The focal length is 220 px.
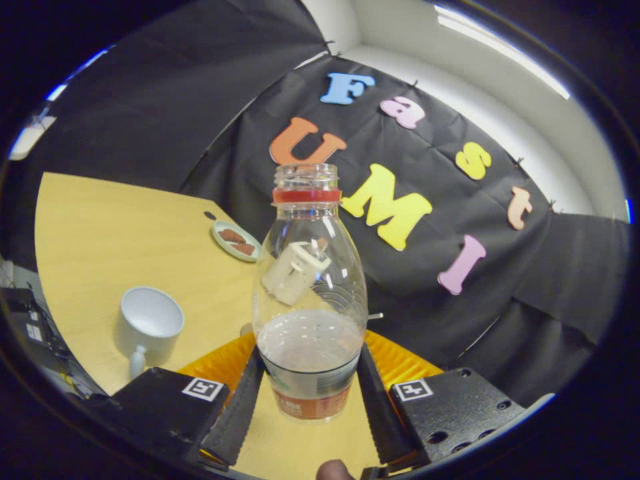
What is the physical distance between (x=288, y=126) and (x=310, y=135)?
5.52 inches

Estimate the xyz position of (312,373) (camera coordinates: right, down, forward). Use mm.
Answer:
(-3, 75, 89)

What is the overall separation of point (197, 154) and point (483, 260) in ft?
5.184

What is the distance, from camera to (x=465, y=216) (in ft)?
2.783

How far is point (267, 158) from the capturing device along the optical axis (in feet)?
3.134

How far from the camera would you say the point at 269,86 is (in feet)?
3.180

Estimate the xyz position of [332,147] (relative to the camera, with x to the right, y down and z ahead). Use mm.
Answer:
(61, -497, 933)

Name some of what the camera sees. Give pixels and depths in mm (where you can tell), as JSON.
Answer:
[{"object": "uncapped bottle", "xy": [309, 294], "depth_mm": 90}, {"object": "small green coaster", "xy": [235, 240], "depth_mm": 650}, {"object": "cup", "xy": [150, 325]}, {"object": "wooden table", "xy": [97, 234]}]

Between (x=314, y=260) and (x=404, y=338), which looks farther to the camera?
(x=404, y=338)

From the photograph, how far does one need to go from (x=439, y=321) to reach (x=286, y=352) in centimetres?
99.8

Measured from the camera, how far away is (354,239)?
89.0 cm

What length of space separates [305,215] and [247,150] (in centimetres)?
106.4

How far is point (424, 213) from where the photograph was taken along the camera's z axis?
34.23 inches

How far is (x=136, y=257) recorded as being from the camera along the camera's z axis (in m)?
0.345

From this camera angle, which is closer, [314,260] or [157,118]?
[314,260]

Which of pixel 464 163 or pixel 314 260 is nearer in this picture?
pixel 314 260

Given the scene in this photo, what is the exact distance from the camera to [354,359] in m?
0.098

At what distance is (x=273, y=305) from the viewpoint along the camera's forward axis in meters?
0.094
